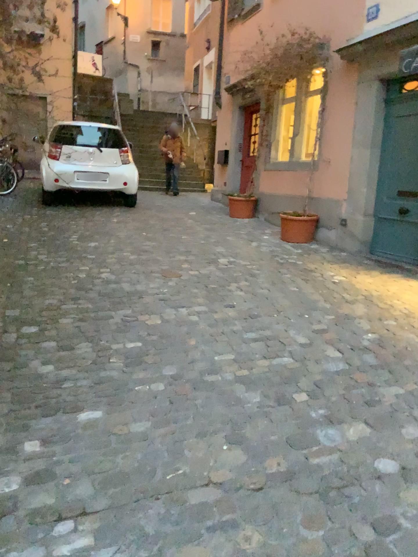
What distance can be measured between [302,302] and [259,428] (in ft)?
6.04

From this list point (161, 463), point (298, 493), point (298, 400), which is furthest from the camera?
point (298, 400)

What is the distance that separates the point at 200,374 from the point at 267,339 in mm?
673

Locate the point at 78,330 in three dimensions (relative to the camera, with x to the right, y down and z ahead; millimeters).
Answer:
(-868, 390, 3076)

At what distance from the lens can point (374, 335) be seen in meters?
3.20

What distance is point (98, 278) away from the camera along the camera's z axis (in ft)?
13.6

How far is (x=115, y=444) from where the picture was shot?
1962mm

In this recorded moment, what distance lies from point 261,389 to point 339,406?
405mm

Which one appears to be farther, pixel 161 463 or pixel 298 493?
pixel 161 463

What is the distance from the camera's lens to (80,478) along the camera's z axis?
1.75 m

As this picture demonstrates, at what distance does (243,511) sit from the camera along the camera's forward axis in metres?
1.62

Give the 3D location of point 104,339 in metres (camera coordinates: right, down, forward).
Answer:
(-0.67, 0.43, 2.97)

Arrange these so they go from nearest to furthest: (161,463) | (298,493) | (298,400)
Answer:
(298,493) < (161,463) < (298,400)

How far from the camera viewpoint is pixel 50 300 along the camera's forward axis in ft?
11.8

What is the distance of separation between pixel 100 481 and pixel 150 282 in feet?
8.15

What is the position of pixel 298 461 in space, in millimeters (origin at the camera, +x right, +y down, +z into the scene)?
(371, 778, 1894)

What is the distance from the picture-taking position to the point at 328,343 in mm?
3043

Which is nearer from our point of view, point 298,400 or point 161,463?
point 161,463

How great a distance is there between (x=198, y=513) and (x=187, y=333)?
62.9 inches

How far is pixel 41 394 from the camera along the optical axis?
7.68 ft

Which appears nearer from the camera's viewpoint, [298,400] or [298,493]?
[298,493]

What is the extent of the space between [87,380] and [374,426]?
1471mm

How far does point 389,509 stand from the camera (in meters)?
1.66
